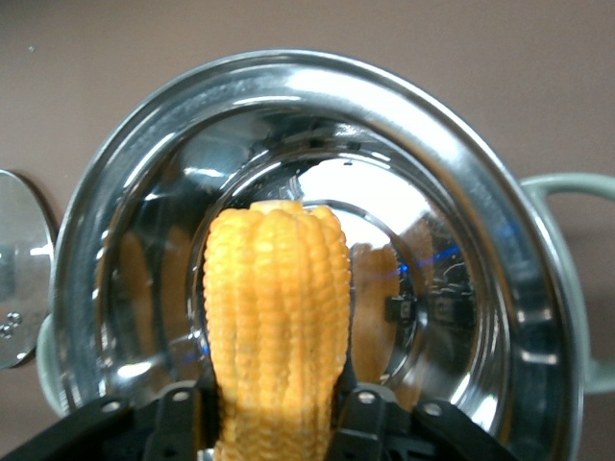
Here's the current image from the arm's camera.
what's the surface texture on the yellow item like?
It's bumpy, with rows of rounded kernels.
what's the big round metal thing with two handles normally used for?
cooking food
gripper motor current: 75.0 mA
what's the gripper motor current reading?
75.0 mA
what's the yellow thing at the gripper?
an ear of corn
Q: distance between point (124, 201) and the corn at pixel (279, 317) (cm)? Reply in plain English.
The straight-line distance between point (124, 201) and the corn at pixel (279, 317) is 11.2 centimetres.
